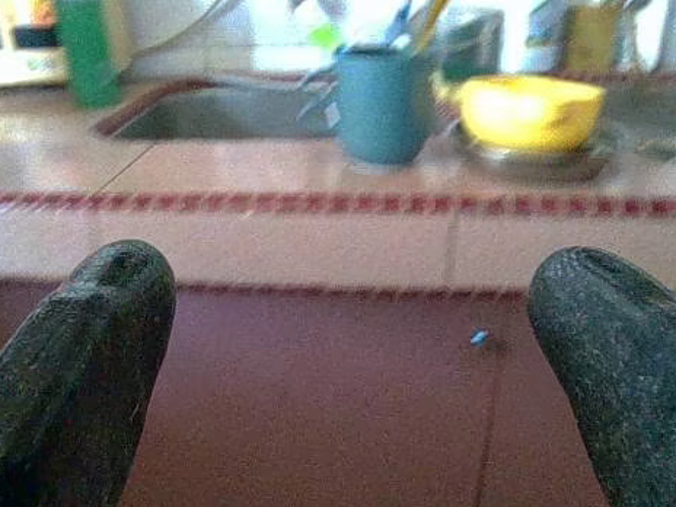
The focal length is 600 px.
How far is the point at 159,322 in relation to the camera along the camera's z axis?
0.303ft

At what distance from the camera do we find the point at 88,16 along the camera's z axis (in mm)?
686

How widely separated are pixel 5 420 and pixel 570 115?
1.456 feet

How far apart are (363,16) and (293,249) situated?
582 mm

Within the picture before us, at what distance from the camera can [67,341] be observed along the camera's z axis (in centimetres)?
6.8

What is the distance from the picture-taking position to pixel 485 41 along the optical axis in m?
0.820

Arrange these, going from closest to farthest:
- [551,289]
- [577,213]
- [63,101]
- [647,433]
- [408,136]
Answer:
1. [647,433]
2. [551,289]
3. [577,213]
4. [408,136]
5. [63,101]

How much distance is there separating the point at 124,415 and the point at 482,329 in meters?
0.507

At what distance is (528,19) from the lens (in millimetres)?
808

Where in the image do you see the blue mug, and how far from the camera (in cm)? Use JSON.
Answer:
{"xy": [383, 102], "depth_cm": 46.8}

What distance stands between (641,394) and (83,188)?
1.580 feet

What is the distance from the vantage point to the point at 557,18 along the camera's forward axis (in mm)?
826

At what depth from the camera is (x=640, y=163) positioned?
503mm

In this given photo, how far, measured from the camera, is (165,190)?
0.475 meters

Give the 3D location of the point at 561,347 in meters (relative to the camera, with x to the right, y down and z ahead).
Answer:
(0.035, 0.015, 0.093)

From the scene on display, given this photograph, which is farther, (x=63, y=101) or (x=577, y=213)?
(x=63, y=101)

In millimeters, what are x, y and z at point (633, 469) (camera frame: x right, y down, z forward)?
(37, 27, 75)

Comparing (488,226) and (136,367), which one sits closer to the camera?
(136,367)
